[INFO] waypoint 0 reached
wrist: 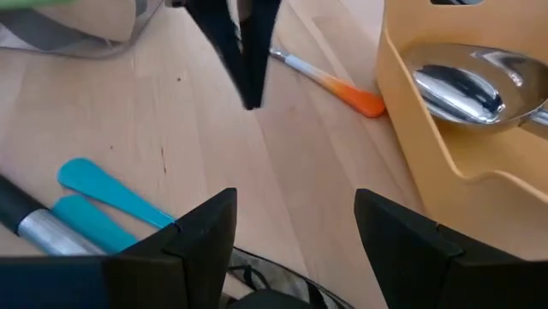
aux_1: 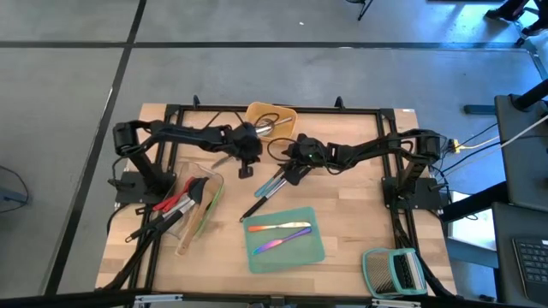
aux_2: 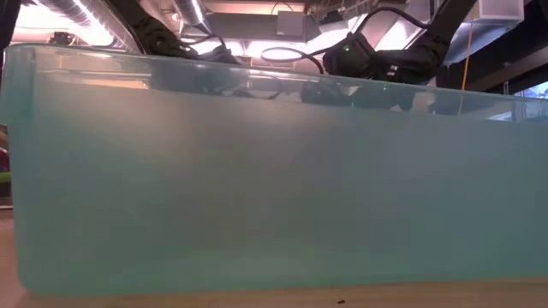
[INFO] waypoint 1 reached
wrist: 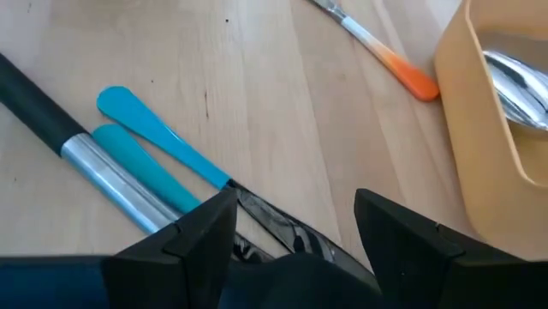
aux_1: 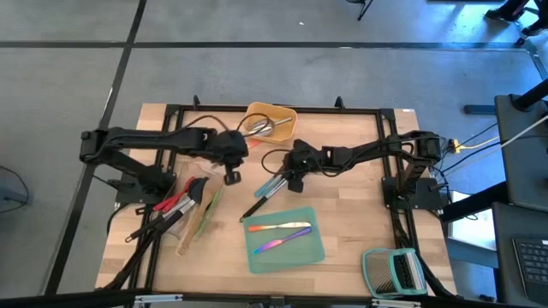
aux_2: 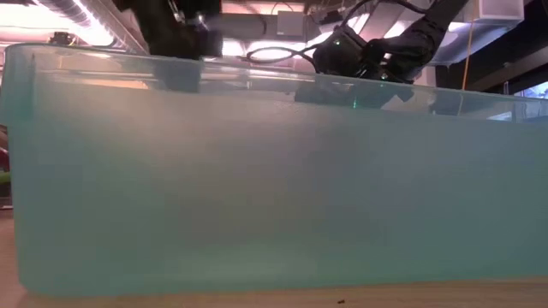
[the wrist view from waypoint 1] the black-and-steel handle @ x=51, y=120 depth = 15.0cm.
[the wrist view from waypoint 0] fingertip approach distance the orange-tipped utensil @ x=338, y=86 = 14.9cm.
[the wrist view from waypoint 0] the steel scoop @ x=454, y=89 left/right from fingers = Right: 11.6cm.
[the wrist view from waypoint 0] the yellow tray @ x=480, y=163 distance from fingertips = 16.3cm.
